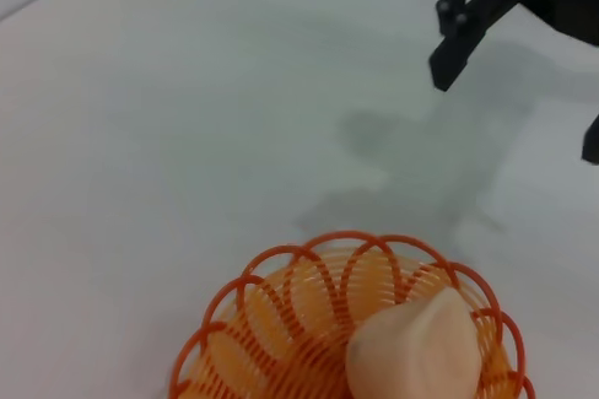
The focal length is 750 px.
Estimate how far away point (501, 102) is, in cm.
56.6
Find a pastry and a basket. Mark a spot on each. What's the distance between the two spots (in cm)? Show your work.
Pastry: pixel (414, 362), depth ≈ 28.0 cm
Basket: pixel (293, 344), depth ≈ 33.1 cm
Offset across the image ≈ 4.6 cm
Depth offset = 33.1 - 28.0 = 5.1 cm
Total distance = sqrt(offset across the image^2 + depth offset^2) = sqrt(4.6^2 + 5.1^2) = 6.9 cm
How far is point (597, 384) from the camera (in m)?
0.368
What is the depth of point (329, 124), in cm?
50.7
